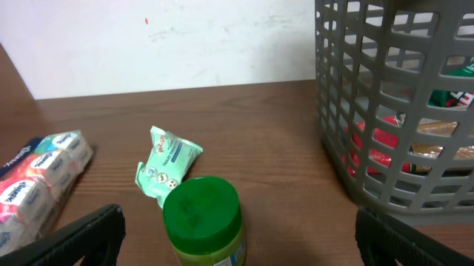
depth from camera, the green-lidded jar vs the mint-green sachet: closer
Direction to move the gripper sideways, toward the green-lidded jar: left.
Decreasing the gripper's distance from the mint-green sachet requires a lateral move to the left.
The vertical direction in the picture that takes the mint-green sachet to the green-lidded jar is down.
